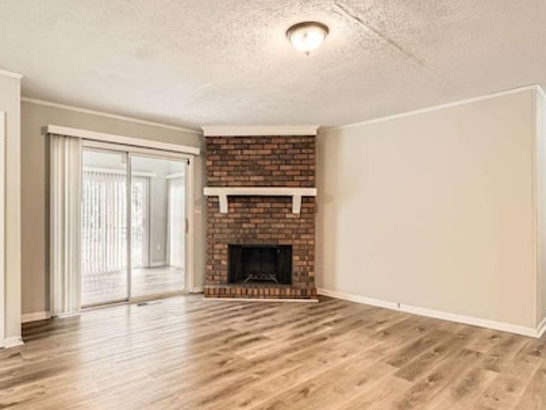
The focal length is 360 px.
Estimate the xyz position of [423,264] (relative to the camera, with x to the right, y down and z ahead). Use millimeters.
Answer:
(1865, 750, 4581)

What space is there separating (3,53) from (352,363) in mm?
3818

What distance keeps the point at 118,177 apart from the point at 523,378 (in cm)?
519

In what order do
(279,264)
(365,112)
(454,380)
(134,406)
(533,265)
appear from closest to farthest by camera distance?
(134,406)
(454,380)
(533,265)
(365,112)
(279,264)

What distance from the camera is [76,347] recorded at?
3170 millimetres

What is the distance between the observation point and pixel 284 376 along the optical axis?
8.78 feet

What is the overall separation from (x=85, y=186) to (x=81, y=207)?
74cm

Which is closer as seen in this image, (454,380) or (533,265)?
(454,380)

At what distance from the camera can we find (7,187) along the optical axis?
3169 millimetres

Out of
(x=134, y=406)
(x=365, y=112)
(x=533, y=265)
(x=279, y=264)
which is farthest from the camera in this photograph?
(x=279, y=264)

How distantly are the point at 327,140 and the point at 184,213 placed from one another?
8.22 feet

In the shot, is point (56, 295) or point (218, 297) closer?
point (56, 295)

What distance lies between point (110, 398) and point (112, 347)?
3.23ft

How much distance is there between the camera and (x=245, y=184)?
538 cm

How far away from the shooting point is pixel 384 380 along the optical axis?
8.76ft

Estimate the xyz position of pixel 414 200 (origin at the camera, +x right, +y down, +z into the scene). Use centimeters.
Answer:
(179, -4, 470)

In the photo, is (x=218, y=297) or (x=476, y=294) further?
(x=218, y=297)

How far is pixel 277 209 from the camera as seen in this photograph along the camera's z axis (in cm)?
549

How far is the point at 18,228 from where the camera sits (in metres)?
3.22

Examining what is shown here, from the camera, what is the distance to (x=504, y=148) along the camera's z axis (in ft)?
13.1

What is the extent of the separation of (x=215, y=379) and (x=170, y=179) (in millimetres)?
5278

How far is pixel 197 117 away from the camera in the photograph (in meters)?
4.82

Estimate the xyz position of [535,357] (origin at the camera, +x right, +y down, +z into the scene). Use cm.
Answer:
(225, 132, 319)
